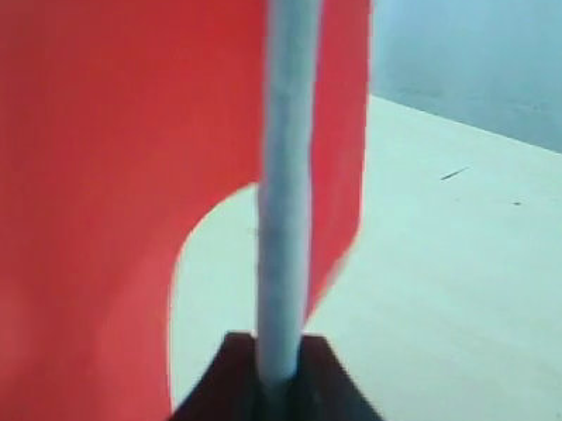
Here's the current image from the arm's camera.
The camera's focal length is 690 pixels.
Point (328, 372) or point (555, 248), farther from camera? -> Point (555, 248), it's more distant.
Tell me how far into the scene point (465, 306) sits, measured from the camera. Report lengths in millimeters. -> I'd say 333 mm.
Can you tell how far point (341, 309) is from the camera? Report lengths in millimeters. -> It's 327 mm away.
Measure point (341, 309) to point (465, 306), straight line. Report lengths in millimeters. -> Around 59 mm.
